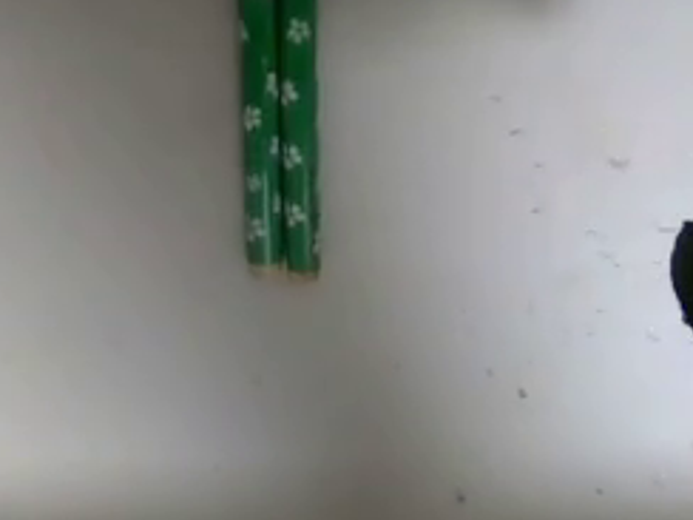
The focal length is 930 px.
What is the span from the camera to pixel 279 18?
16.0 centimetres

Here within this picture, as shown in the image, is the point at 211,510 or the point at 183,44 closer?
the point at 183,44

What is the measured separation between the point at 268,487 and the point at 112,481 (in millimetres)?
35

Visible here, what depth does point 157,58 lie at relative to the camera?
0.16 meters

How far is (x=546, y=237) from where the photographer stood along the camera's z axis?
17.9 centimetres

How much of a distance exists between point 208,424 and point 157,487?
0.02 m

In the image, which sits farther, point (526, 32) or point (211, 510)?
point (211, 510)

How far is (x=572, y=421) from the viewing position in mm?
203

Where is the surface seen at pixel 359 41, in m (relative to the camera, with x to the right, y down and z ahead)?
(0.002, -0.038, 0.161)

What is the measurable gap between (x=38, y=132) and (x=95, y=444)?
7.4cm

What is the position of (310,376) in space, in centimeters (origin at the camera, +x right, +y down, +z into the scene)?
(-0.8, 2.4, 19.4)

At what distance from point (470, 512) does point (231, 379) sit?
0.215 ft

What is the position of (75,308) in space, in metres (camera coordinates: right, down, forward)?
(-0.055, 0.010, 0.183)

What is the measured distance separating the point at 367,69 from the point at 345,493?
0.10 m

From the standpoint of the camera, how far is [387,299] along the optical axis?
18.5 cm

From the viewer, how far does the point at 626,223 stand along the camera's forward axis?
0.584 ft

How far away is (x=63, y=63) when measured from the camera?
15.8cm

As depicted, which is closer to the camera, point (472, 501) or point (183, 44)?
point (183, 44)

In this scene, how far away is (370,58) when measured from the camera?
0.532ft

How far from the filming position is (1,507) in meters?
0.21

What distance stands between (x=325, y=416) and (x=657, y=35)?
99 millimetres
